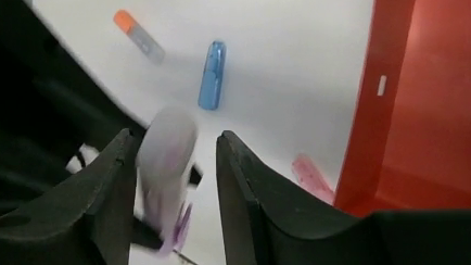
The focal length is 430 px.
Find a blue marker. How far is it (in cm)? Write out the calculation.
Pixel: (212, 83)
Edge pixels: (207, 108), (218, 42)
Size in the image = sqrt((218 - 207)**2 + (108 - 42)**2) = 67 px
True size ~ 8.3 cm
Distance from the camera = focal length * true size / size in the image = 430 * 8.3 / 67 = 53.3 cm
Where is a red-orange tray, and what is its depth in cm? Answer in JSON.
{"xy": [435, 142], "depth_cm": 29.8}
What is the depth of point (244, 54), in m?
0.505
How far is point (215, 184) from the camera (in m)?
0.534
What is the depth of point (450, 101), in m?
0.292
